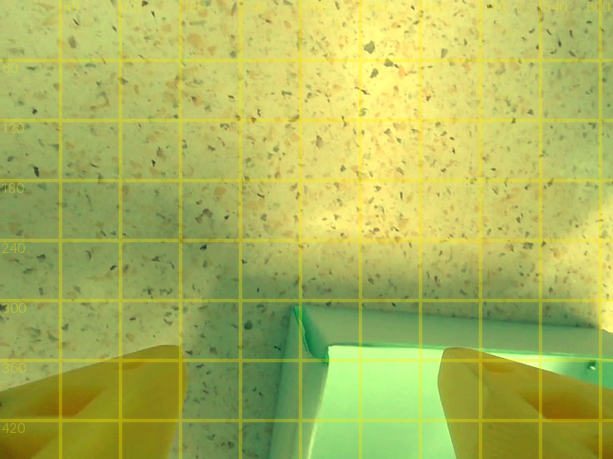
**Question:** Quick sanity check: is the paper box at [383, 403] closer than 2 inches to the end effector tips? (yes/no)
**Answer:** no

